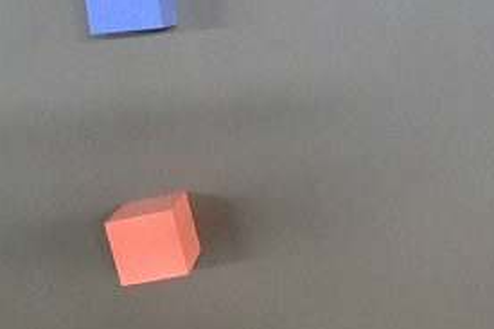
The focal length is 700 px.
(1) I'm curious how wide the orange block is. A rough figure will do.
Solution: approximately 75 millimetres
